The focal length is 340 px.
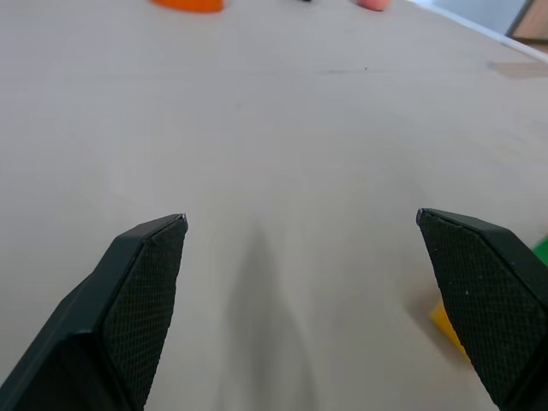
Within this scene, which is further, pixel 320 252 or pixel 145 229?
pixel 320 252

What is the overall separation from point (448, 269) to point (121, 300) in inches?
2.98

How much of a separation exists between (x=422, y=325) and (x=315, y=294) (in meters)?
0.051

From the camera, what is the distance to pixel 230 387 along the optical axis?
122mm

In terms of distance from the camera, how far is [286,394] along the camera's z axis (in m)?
0.125

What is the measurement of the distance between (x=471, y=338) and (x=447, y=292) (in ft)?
0.043

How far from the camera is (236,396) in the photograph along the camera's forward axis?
12.0 centimetres

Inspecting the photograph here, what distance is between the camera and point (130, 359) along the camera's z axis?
0.063 metres

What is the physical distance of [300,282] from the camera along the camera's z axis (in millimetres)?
162

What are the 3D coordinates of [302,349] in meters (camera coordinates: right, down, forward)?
(0.011, 0.060, 0.139)

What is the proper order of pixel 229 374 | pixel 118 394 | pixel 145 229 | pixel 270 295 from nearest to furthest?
pixel 118 394, pixel 145 229, pixel 229 374, pixel 270 295

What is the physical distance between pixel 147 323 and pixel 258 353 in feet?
0.248

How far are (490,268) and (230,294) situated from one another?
10.7 cm

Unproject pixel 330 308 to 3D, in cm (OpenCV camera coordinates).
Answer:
(2.6, 4.8, 15.5)

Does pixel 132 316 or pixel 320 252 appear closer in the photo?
pixel 132 316

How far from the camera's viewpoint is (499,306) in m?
0.066

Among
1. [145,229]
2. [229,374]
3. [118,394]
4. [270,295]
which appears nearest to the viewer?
[118,394]

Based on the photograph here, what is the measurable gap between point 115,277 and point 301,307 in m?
0.105

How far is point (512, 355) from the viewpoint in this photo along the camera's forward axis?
62 mm

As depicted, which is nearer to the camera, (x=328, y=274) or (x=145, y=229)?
(x=145, y=229)

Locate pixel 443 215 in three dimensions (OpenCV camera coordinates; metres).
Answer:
(0.045, 0.003, 0.089)

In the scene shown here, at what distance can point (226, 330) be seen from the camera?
138mm

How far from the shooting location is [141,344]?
6.7cm
